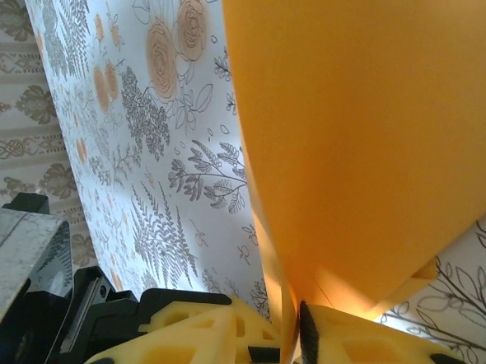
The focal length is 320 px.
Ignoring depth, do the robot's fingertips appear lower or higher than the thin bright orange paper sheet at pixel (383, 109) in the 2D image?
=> lower
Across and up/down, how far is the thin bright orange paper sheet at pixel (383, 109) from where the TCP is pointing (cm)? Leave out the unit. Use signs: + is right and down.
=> [+2.8, -5.8]
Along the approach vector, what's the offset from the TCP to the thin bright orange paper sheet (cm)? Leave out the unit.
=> 1.1
